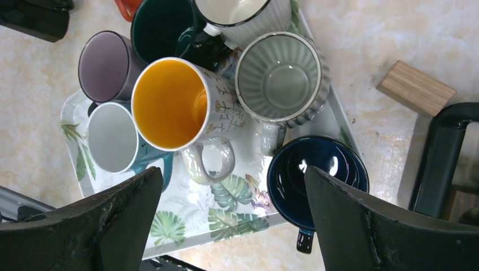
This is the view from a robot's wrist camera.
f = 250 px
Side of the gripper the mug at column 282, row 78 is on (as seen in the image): right
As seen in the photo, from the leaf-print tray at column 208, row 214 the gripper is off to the right.
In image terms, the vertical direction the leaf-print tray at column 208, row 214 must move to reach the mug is up.
